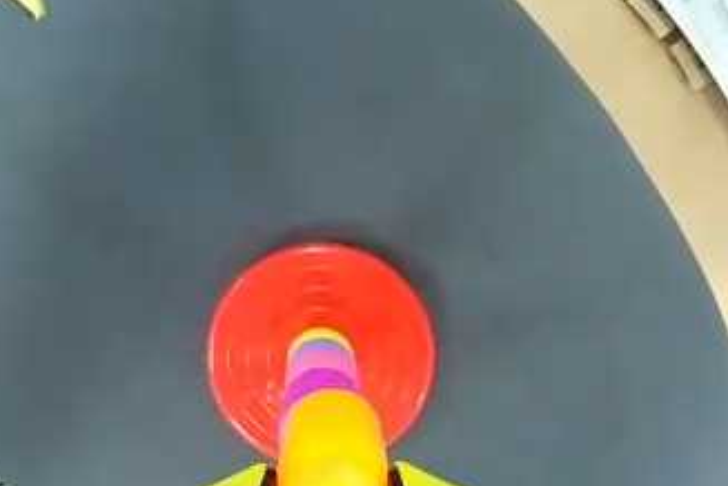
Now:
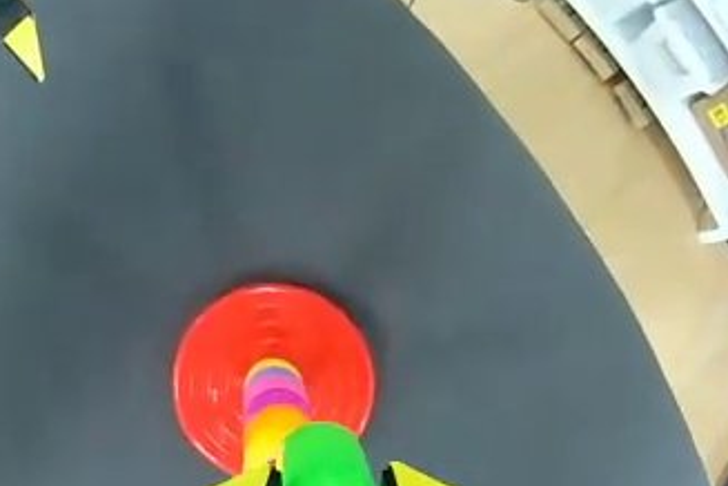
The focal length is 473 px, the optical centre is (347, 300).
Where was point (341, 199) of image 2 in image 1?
[395, 149]
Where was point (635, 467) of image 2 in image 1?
[702, 452]
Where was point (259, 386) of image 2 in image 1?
[303, 359]
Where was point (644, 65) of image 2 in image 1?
[701, 24]
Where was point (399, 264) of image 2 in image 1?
[461, 221]
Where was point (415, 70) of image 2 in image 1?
[472, 10]
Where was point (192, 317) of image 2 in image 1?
[229, 282]
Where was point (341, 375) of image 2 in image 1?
[396, 344]
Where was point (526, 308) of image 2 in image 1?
[599, 274]
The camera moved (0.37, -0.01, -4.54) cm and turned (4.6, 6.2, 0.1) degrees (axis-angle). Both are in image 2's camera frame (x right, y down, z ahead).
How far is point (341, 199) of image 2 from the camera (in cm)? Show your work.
In image 1: (395, 149)
Lens distortion: small
Without the rotation = (395, 149) rotated by (-4.6, -6.2, -0.1) degrees = (343, 191)
Disparity in y = 191 - 199 = -8 px, too small to triangulate
Depth by eye ≈ 41.7 cm
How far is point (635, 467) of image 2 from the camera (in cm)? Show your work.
In image 1: (702, 452)
Lens distortion: too large to triangulate
Depth by eye ≈ 45.8 cm
